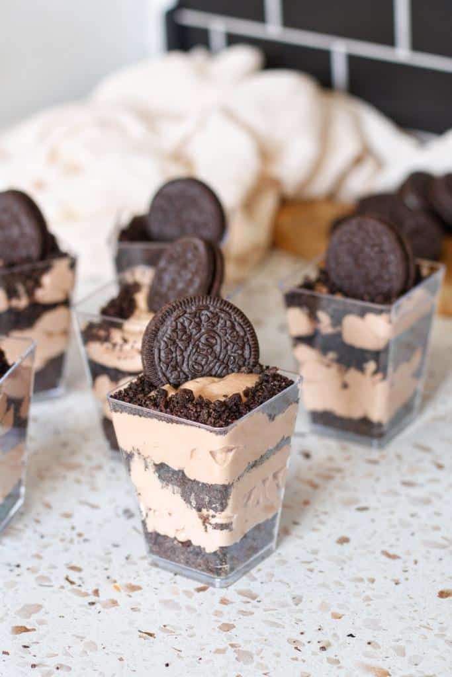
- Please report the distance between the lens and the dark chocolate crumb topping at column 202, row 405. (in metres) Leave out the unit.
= 0.534
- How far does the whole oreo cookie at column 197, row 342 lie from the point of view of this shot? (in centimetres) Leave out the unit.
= 55.9
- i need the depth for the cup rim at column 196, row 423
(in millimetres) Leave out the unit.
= 525
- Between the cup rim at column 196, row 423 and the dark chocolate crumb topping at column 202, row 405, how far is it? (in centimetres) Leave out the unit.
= 1.1
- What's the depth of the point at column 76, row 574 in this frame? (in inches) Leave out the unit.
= 22.8
